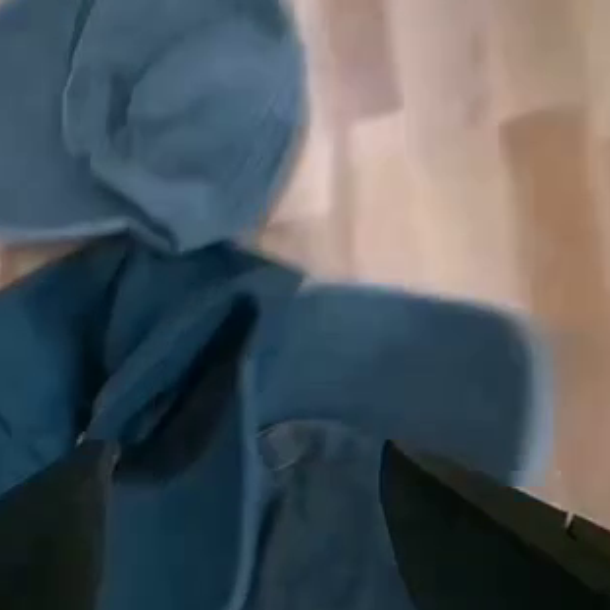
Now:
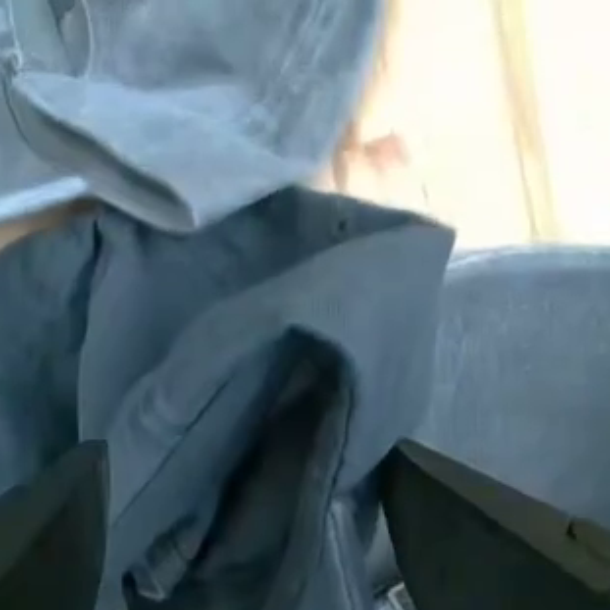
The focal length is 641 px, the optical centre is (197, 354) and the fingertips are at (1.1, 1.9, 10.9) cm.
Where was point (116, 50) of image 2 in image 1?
[149, 156]
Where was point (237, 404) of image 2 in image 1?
[202, 336]
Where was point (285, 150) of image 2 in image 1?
[230, 222]
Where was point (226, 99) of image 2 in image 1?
[204, 192]
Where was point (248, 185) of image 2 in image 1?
[209, 237]
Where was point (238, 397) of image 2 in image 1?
[204, 332]
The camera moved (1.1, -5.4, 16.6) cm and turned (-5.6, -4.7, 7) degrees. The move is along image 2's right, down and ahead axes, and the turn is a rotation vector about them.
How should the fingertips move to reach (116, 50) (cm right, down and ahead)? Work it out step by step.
In image 1: (149, 156)
Lens distortion: small
Without the rotation = (149, 156) rotated by (5.6, 4.7, -7) degrees = (172, 91)
Shift in x = 172 - 116 = 56 px
Pixels from centre = 172 - 197 = -25 px
Depth = (focal length · move right - pixels from centre · move ahead) / shift = (641 · 1.1 - (-25) · 16.6) / 56 = (705.1 - (-415)) / 56 = 1120.1 / 56 = 20.0 cm
Right of the camera = (x - centre x) · depth / focal length = (116 - 197) · 20.0 / 641 = -2.5 cm
Down from the camera = (y - centre y) · depth / focal length = (50 - 354) · 20.0 / 641 = -9.5 cm
Offset = (right, down, depth) - fingertips = (-2.5, -9.5, 20.0) - (1.1, 1.9, 10.9) = (-3.6, -11.4, 9.1) cm
Would the fingertips close on that exact spot? no
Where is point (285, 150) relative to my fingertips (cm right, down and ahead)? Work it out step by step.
In image 1: (230, 222)
Lens distortion: small, but there's too little parallax to triangulate reliably
Depth ≈ 18.2 cm
Right of the camera = (x - centre x) · depth / focal length = (285 - 197) · 18.2 / 641 = 2.5 cm
Down from the camera = (y - centre y) · depth / focal length = (150 - 354) · 18.2 / 641 = -5.8 cm
Offset = (right, down, depth) - fingertips = (2.5, -5.8, 18.2) - (1.1, 1.9, 10.9) = (1.4, -7.7, 7.3) cm
Would the fingertips close on that exact spot? no
